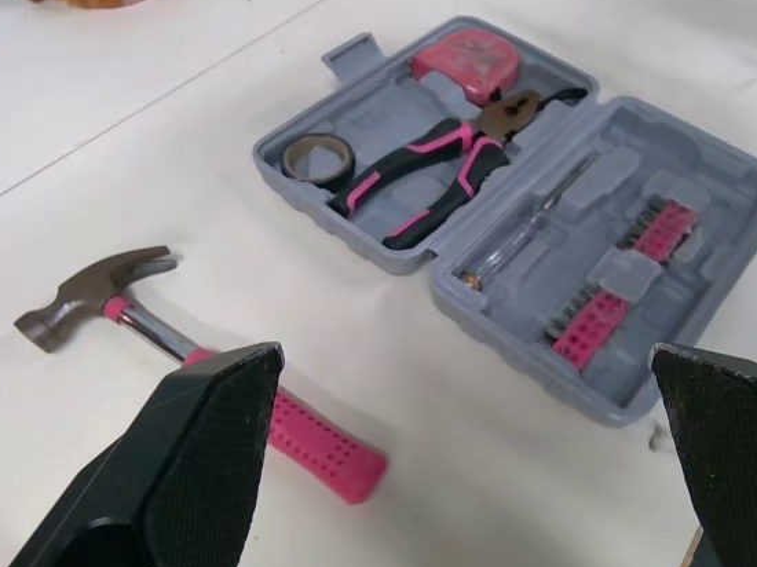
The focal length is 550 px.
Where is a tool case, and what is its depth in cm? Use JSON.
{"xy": [727, 182], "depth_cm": 32.1}
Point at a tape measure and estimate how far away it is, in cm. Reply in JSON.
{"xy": [460, 57], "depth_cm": 35.6}
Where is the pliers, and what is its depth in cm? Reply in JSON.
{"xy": [449, 145], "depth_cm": 31.7}
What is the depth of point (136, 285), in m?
0.273
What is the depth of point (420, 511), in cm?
22.2
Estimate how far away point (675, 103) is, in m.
0.373
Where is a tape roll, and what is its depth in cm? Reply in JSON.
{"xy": [320, 157], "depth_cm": 31.7}
